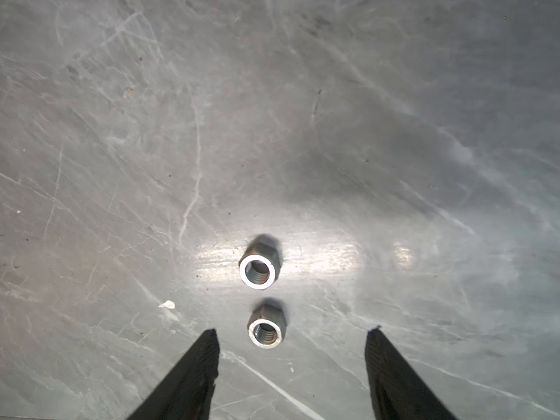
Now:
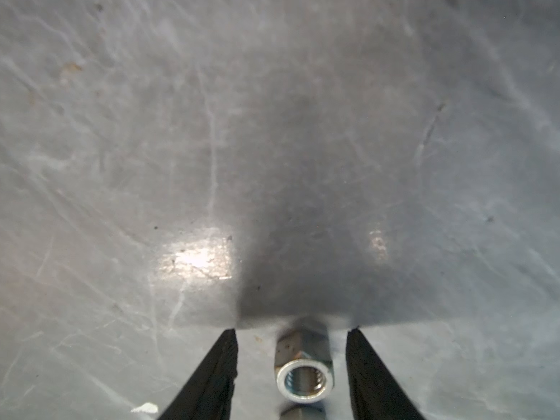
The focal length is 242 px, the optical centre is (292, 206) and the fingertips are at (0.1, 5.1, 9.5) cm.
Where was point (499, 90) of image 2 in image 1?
[352, 78]
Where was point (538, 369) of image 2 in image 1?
[433, 278]
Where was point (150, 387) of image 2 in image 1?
[169, 287]
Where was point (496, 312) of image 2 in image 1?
[388, 229]
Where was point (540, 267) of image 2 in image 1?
[411, 193]
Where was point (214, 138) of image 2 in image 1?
[197, 120]
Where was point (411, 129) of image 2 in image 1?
[305, 106]
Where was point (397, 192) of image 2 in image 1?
[303, 145]
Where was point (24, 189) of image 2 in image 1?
[104, 156]
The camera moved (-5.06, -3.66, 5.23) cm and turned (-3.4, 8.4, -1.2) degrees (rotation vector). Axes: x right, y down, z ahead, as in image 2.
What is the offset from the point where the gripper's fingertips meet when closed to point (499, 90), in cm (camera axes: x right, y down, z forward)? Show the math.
Same point in image 1: (352, 78)
Lens distortion: small
With the camera's turn undone = (352, 78) rotated by (3.4, -8.4, 1.2) degrees = (320, 64)
Shift in x = 320 - 499 = -179 px
Pixels from centre = 320 - 292 = 28 px
Depth = (focal length * move right - pixels from centre * move ahead) / shift = (242 * (-5.06) - 28 * 5.23) / (-179) = (-1224.52 - 146.44) / (-179) = -1370.96 / (-179) = 7.7 cm
Right of the camera ≈ 6.6 cm
Down from the camera ≈ -3.4 cm
Offset = (right, down, depth) - fingertips = (6.6, -3.4, 7.7) - (0.1, 5.1, 9.5) = (6.5, -8.5, -1.8) cm
Between the fingers? no
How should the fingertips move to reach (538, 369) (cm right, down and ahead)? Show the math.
Same point in image 1: (433, 278)
Lens distortion: small
With the camera's turn undone = (433, 278) rotated by (3.4, -8.4, 1.2) degrees = (386, 261)
Shift in x = 386 - 538 = -152 px
Pixels from centre = 386 - 292 = 94 px
Depth = (focal length * move right - pixels from centre * move ahead) / shift = (242 * (-5.06) - 94 * 5.23) / (-152) = (-1224.52 - 491.62) / (-152) = -1716.14 / (-152) = 11.3 cm
Right of the camera ≈ 11.5 cm
Down from the camera ≈ 7.2 cm
Offset = (right, down, depth) - fingertips = (11.5, 7.2, 11.3) - (0.1, 5.1, 9.5) = (11.4, 2.1, 1.8) cm
Between the fingers? no
